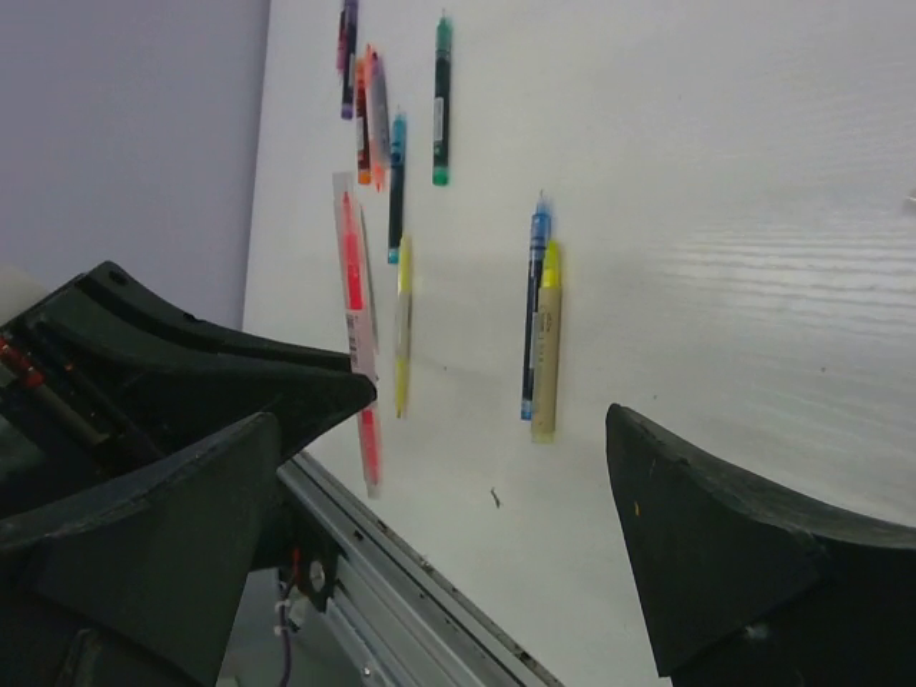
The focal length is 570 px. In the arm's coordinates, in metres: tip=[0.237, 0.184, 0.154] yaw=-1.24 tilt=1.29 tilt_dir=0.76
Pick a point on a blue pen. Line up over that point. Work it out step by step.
Blue pen: at (541, 213)
Going straight down, the gripper lands at: (717, 427)
Error right in the image ≈ -0.083 m
Error up in the image ≈ 0.117 m
Image right, in the arm's axes = (cos(yaw), sin(yaw)) = (cos(-1.24), sin(-1.24)) = (0.325, -0.946)
Image up, in the arm's axes = (-sin(yaw), cos(yaw)) = (0.946, 0.325)
Move = error right * image right + error up * image up = -0.083 * (0.325, -0.946) + 0.117 * (0.946, 0.325) = (0.084, 0.117) m
Target = tip + move = (0.237, 0.184) + (0.084, 0.117) = (0.321, 0.301) m
Distance to move = sqrt(0.084^2 + 0.117^2) = 0.144 m
Lined up to begin with (within 0.02 m)? 0.144 >= 0.02, so no
